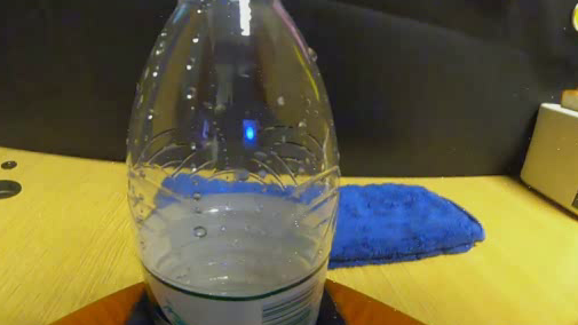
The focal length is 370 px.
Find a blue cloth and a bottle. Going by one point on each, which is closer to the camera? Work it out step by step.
Blue cloth: at (402, 222), depth ≈ 30.0 cm
Bottle: at (234, 145), depth ≈ 8.2 cm
Comparison: 8.2 < 30.0
Answer: bottle
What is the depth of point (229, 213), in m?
0.083
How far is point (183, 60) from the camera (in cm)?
8.5
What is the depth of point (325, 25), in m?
0.370
